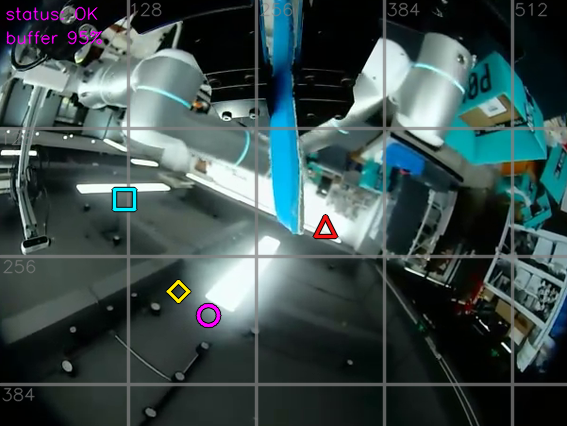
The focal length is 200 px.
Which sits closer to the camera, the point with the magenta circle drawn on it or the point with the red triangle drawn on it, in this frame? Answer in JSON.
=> {"estimate": "point with the magenta circle drawn on it"}
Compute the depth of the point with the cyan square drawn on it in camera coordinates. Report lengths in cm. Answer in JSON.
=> {"estimate_cm": 323}
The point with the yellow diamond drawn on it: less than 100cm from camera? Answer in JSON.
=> {"estimate": false}
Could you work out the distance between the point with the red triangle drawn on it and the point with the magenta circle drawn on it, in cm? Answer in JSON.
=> {"estimate_cm": 390}
